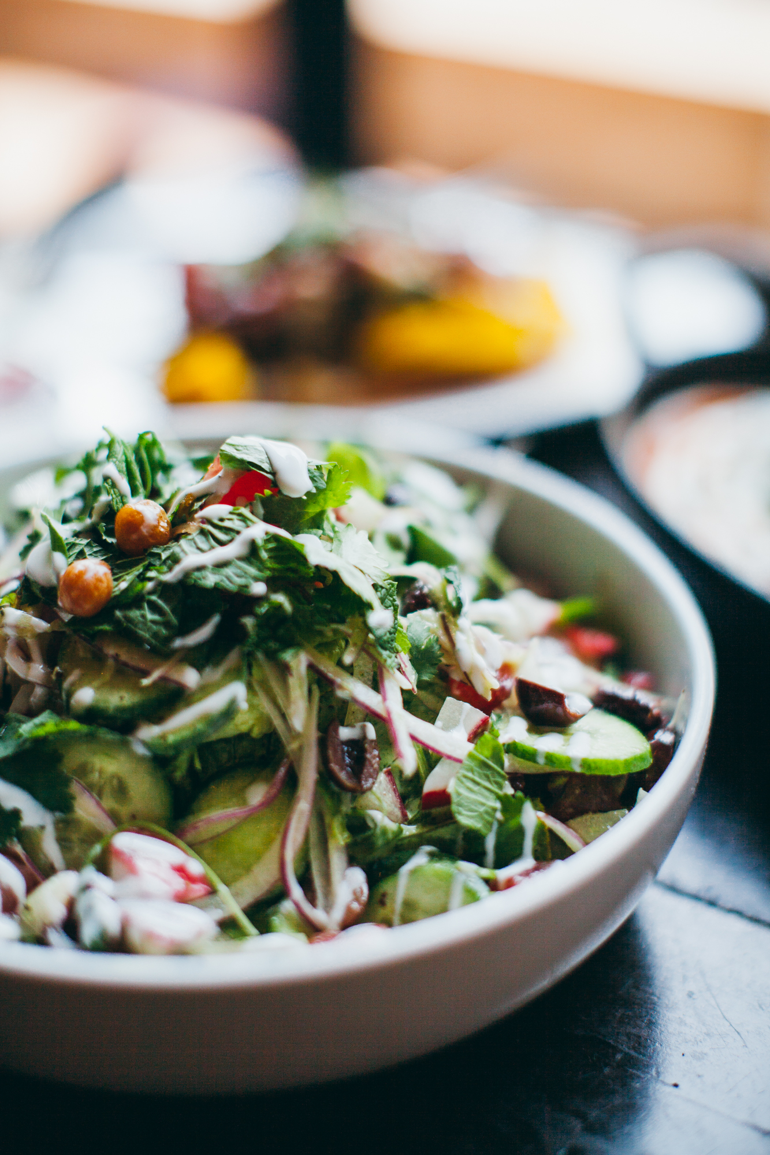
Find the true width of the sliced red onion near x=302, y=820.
0.2 inches.

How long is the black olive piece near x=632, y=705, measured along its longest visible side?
0.8 inches.

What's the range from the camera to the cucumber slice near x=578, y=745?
12.3 inches.

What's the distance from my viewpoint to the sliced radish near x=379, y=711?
11.9 inches.

